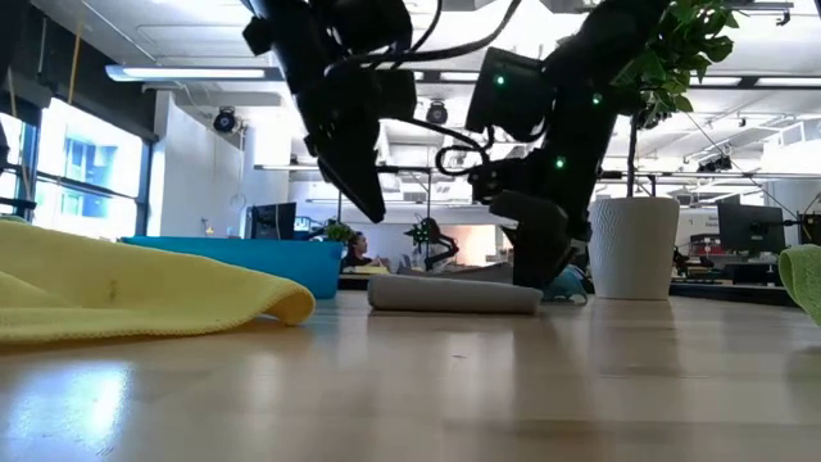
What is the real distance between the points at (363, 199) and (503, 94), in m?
0.152
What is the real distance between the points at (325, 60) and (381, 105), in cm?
6.4
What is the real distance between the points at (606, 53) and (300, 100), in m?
0.256
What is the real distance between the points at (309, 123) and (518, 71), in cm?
18.7
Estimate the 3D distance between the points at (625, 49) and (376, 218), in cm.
26.2
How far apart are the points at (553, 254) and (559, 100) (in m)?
0.140
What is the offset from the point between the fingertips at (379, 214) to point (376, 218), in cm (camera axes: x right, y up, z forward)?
-0.4, -0.3, 1.4
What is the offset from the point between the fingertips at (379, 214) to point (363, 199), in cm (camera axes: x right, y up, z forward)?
-1.2, 1.3, -2.3
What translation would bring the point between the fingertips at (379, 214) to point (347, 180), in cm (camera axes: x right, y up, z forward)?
-2.5, 2.9, -2.8
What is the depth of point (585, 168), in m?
0.359
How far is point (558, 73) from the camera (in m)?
0.381
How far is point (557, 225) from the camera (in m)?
0.301
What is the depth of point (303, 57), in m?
0.373
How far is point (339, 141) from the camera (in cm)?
34.9
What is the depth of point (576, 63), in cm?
35.8
